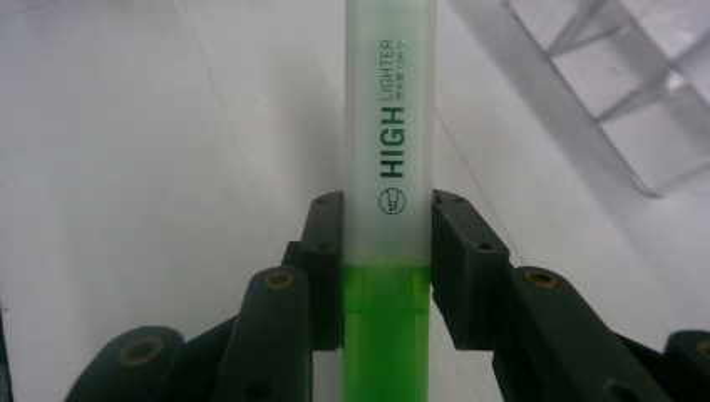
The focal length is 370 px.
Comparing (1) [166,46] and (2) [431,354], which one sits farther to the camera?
(1) [166,46]

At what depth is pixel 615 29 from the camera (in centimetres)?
18.7

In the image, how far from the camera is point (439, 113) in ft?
0.561

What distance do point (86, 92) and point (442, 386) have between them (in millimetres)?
204

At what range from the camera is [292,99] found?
0.171 meters

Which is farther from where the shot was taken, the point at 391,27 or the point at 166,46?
the point at 166,46

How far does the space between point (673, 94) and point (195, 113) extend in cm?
23.0

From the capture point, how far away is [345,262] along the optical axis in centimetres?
8.2

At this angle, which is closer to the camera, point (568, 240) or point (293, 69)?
point (568, 240)

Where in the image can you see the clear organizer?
[637, 108]

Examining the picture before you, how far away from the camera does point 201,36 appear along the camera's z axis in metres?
0.181

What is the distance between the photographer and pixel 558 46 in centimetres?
18.3

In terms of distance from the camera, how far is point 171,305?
14.4 centimetres

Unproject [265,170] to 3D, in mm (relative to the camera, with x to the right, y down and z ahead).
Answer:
(-39, -13, 160)

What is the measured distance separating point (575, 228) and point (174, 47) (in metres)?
0.205

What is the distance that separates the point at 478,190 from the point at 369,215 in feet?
0.311

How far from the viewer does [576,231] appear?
155mm

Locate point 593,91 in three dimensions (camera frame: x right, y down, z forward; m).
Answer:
(0.116, -0.053, 0.176)
